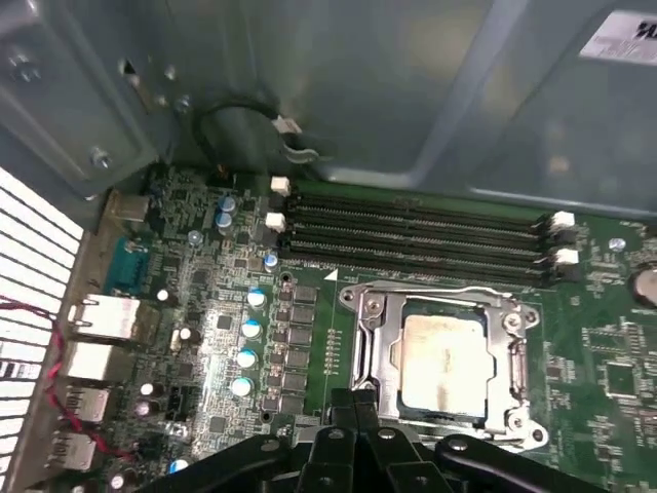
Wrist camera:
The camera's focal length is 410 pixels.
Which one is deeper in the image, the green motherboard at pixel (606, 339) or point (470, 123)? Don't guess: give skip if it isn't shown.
green motherboard at pixel (606, 339)
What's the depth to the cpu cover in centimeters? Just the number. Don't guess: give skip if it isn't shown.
19.6
